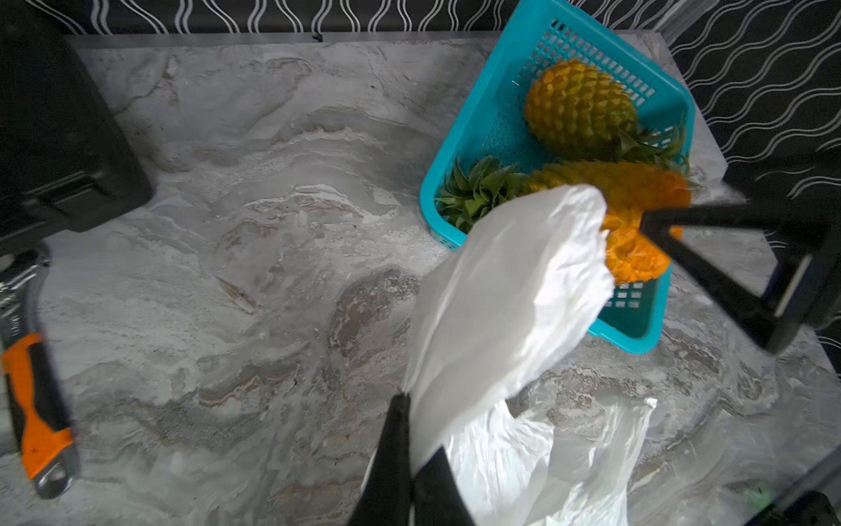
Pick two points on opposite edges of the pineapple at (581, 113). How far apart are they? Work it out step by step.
Actual span ≈ 17.4 cm
Edge pixels: (530, 89), (673, 159)
Span in the image = √((673 - 530)² + (159 - 89)²) = 159 px
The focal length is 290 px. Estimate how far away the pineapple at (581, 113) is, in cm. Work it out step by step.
Distance = focal length · actual span / span in the image = 290 · 17.4 / 159 = 31.7 cm
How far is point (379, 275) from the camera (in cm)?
33.3
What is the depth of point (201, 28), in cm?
36.3
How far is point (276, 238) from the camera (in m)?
0.315
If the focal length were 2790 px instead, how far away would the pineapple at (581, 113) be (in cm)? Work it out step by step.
Distance = focal length · actual span / span in the image = 2790 · 17.4 / 159 = 305.3 cm
